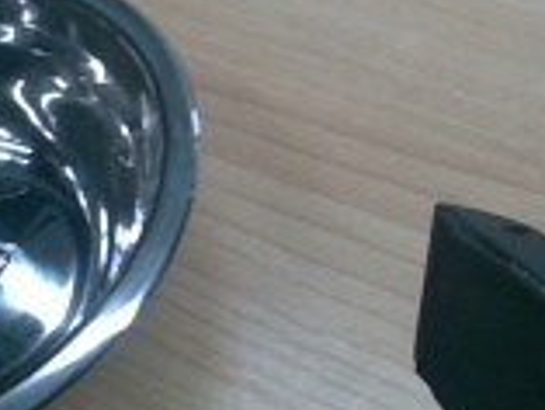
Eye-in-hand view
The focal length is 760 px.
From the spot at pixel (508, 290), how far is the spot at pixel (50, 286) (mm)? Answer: I'd say 117 millimetres.
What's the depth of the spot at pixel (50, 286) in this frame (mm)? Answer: Somewhere near 176 millimetres.
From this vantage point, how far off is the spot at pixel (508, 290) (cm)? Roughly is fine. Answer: About 9 centimetres from the camera.
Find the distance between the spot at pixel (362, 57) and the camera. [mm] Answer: About 226 millimetres from the camera.
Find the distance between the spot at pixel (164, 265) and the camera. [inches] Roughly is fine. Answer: About 5 inches from the camera.
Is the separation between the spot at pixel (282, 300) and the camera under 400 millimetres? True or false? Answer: true
